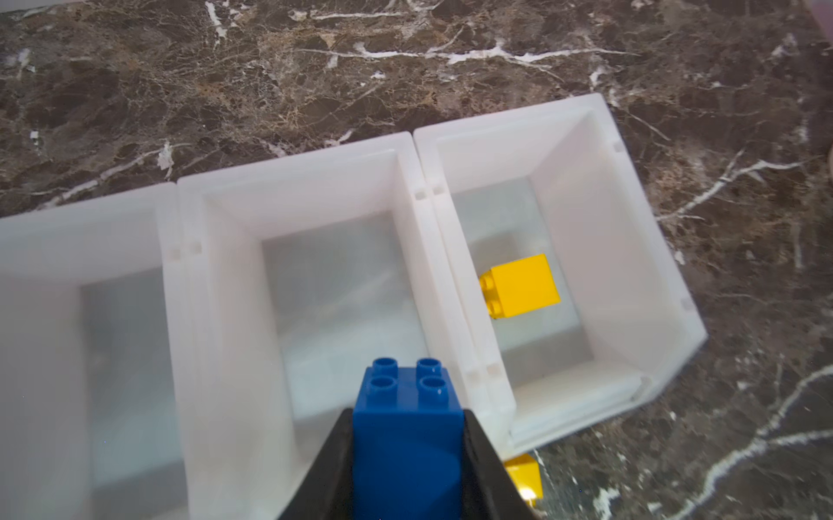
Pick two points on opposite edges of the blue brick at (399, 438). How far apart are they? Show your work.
Actual size ~ 3.1 cm
Edge pixels: (353, 438), (462, 439)
Size in pixels = sqrt((462 - 353)**2 + (439 - 438)**2) = 109 px
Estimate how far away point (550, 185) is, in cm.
22.6
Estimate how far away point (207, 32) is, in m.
0.255
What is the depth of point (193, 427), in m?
0.122
